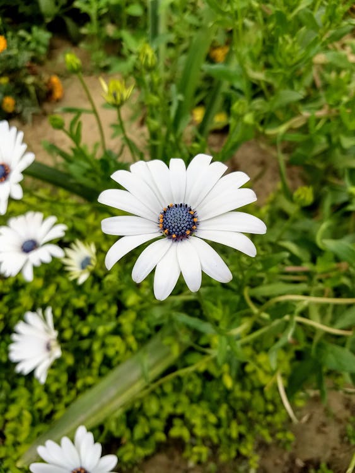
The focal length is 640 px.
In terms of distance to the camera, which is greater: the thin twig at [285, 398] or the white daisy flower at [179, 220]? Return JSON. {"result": "thin twig"}
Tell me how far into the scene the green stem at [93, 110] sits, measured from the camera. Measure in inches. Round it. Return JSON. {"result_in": 13}
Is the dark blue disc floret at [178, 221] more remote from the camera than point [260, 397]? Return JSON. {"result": false}
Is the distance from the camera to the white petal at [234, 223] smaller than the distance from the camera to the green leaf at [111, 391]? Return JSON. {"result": true}
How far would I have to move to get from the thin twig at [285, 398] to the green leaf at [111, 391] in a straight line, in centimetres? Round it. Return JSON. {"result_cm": 10}
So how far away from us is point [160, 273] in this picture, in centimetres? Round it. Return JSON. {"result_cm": 25}
